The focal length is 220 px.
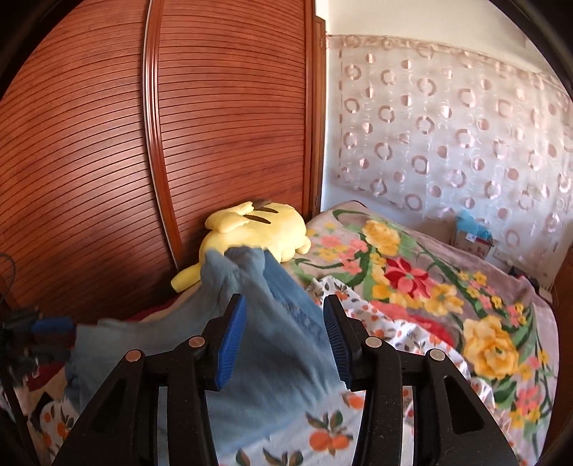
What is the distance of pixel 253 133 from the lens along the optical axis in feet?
2.507

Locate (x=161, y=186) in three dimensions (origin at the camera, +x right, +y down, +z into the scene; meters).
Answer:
(-0.387, -0.183, 0.601)

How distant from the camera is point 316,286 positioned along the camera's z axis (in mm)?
653

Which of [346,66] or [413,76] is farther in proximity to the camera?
[346,66]

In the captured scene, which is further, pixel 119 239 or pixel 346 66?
pixel 346 66

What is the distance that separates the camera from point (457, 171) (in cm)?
116.6

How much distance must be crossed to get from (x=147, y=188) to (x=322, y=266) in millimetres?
645

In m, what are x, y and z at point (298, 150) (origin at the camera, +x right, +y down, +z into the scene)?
(0.065, -0.443, 0.976)

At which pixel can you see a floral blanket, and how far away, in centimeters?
(430, 280), 72.2 centimeters

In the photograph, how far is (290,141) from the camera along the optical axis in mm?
917

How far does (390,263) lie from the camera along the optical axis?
80.4cm

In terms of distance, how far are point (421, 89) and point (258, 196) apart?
145.1 centimetres

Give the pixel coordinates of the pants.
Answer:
[283, 330]

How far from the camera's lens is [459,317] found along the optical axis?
1.830 ft

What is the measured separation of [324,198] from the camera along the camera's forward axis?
2.120 m

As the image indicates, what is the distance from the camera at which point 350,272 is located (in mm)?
749

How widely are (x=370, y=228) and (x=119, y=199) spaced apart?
1016mm

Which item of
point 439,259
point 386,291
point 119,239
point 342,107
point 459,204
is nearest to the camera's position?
point 119,239

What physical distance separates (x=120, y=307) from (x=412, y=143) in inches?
78.35
